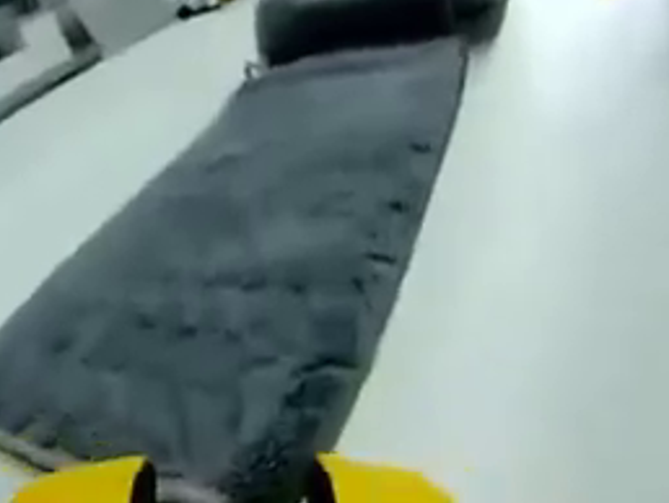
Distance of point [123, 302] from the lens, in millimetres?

~213 millimetres

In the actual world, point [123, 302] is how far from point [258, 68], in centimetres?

~31.2 centimetres

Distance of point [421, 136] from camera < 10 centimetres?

No

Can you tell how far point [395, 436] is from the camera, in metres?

~0.136 metres

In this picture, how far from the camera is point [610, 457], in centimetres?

~11.1 centimetres

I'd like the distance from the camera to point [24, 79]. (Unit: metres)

~2.140 metres

